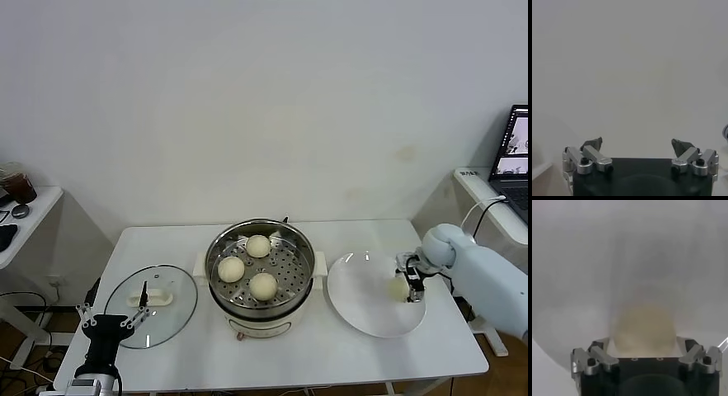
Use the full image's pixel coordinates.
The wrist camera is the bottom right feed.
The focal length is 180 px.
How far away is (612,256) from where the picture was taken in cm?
21.7

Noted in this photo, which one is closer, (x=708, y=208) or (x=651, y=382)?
(x=651, y=382)

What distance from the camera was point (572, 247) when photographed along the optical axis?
20.8cm

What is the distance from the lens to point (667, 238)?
224 millimetres

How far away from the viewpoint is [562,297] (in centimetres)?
21.3

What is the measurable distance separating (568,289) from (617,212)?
0.110 meters

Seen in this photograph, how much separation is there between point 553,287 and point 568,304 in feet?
0.086

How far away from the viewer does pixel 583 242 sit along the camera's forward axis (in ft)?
0.688

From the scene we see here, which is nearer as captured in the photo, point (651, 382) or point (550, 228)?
point (651, 382)

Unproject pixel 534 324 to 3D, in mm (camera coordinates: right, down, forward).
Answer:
(-113, 31, 210)

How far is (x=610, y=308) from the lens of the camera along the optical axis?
0.224 metres

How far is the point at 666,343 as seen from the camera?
0.788ft

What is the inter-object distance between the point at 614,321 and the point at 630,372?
90mm

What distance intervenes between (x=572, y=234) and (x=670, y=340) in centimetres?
18.3

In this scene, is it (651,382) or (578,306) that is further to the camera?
(578,306)

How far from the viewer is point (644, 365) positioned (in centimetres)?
15.2

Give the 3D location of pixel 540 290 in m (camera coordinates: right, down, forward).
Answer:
(-0.103, -0.008, 0.206)
